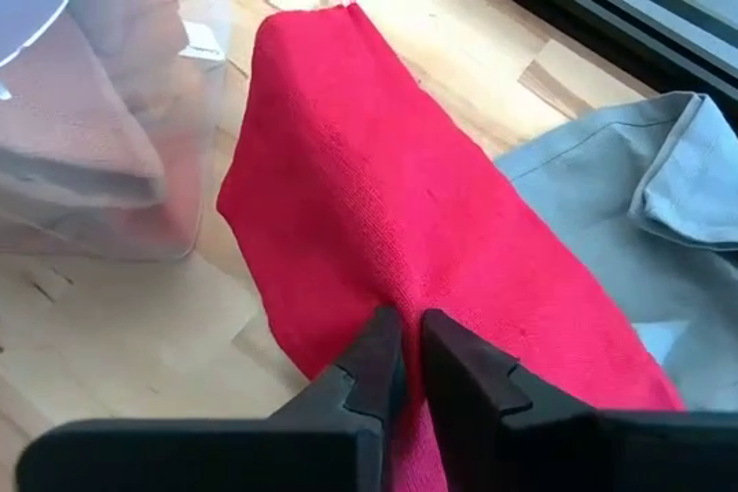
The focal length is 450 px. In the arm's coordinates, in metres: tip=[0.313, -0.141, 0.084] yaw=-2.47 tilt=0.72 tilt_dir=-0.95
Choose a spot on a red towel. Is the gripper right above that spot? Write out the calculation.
Red towel: pixel (377, 221)
Where the gripper would land: (384, 367)
Gap right in the picture ≈ -0.009 m
Gap up in the picture ≈ 0.026 m
Picture right, in the arm's axes = (cos(yaw), sin(yaw)) = (cos(-2.47), sin(-2.47)) = (-0.783, -0.622)
Picture up, in the arm's axes = (-sin(yaw), cos(yaw)) = (0.622, -0.783)
Move = gap right × picture right + gap up × picture up = -0.009 × (-0.783, -0.622) + 0.026 × (0.622, -0.783) = (0.023, -0.015) m
Target = tip + move = (0.313, -0.141) + (0.023, -0.015) = (0.336, -0.156) m
Length of the move = √(0.023² + (-0.015)²) = 0.027 m
Lined up (within 0.02 m)? 0.027 ≥ 0.02, so no
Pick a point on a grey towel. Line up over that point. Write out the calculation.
Grey towel: pixel (652, 206)
Where the gripper would land: (384, 367)
Gap right in the picture ≈ 0.126 m
Gap up in the picture ≈ 0.072 m
Picture right, in the arm's axes = (cos(yaw), sin(yaw)) = (cos(-2.47), sin(-2.47)) = (-0.783, -0.622)
Picture up, in the arm's axes = (-sin(yaw), cos(yaw)) = (0.622, -0.783)
Move = gap right × picture right + gap up × picture up = 0.126 × (-0.783, -0.622) + 0.072 × (0.622, -0.783) = (-0.054, -0.135) m
Target = tip + move = (0.313, -0.141) + (-0.054, -0.135) = (0.259, -0.276) m
Length of the move = √((-0.054)² + (-0.135)²) = 0.145 m
Lined up before moving (within 0.02 m)? 0.145 ≥ 0.02, so no
